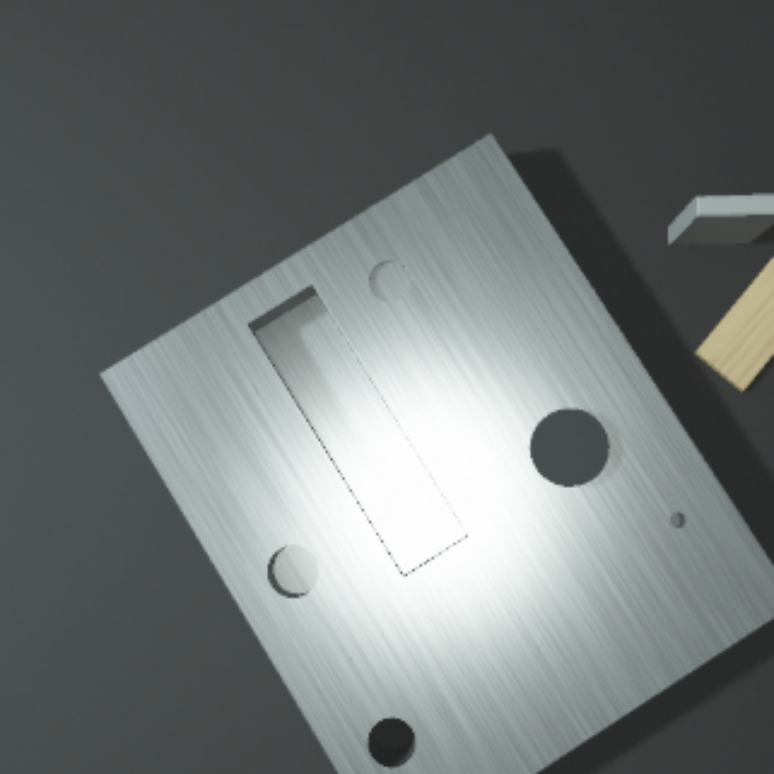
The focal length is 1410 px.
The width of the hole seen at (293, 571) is 1.8 centimeters.
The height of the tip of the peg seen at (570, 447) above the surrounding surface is 0.7 centimeters.
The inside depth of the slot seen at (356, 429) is 2.3 centimeters.
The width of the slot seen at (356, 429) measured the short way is 2.6 centimeters.
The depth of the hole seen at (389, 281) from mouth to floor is 0.3 centimeters.
